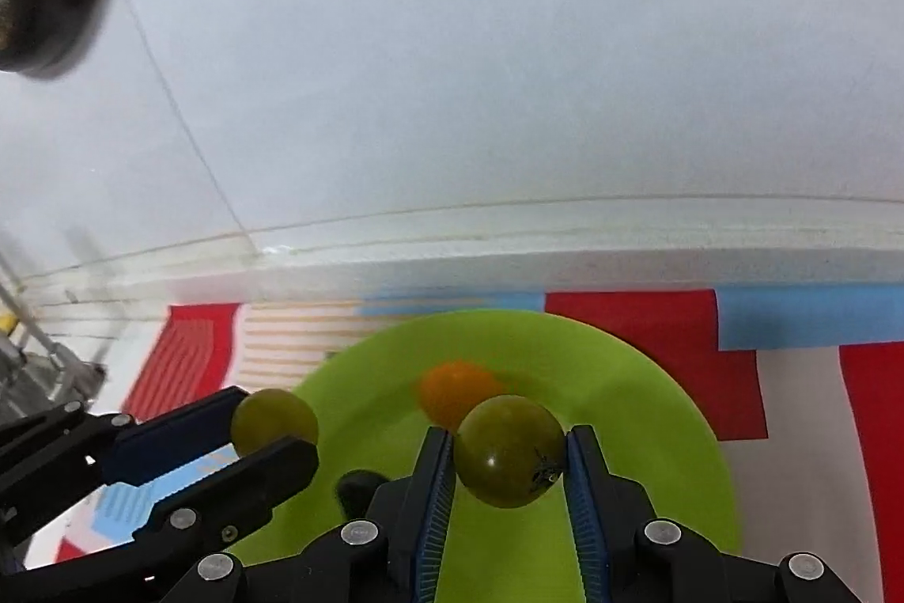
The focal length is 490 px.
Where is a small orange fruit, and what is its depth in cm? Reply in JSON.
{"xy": [451, 388], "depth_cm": 20.4}
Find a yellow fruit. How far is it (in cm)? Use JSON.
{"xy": [270, 416], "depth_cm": 14.6}
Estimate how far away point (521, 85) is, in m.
0.188
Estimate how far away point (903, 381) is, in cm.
18.2
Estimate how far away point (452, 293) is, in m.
0.262
